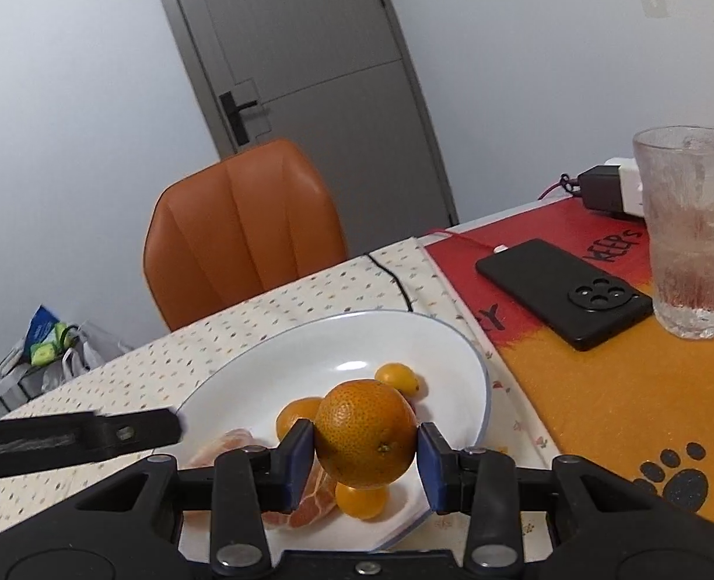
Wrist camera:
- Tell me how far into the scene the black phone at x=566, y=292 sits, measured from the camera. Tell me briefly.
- The black phone at x=566, y=292 sits about 0.30 meters away.
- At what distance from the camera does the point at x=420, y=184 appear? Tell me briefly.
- Roughly 1.92 meters from the viewpoint.
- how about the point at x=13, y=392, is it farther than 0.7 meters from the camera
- yep
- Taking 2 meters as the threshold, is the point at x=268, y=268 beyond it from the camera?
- nope
